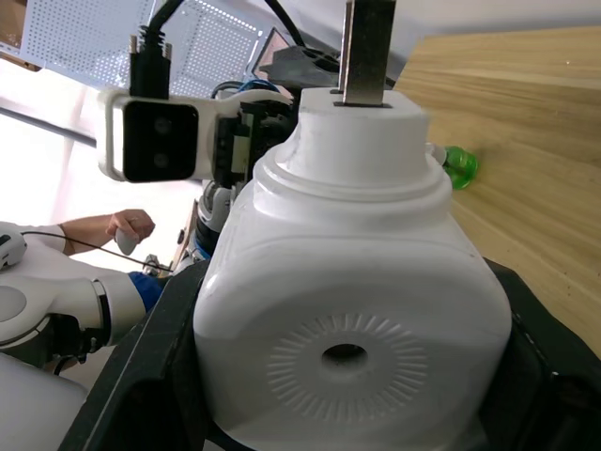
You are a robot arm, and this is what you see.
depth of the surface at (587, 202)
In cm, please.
About 30.2 cm
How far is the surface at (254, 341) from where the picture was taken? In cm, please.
About 6.2 cm
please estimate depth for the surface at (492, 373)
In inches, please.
About 2.7 in
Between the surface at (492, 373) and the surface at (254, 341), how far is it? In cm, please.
About 4.4 cm
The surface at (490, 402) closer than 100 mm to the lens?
Yes
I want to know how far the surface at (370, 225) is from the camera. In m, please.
About 0.060 m
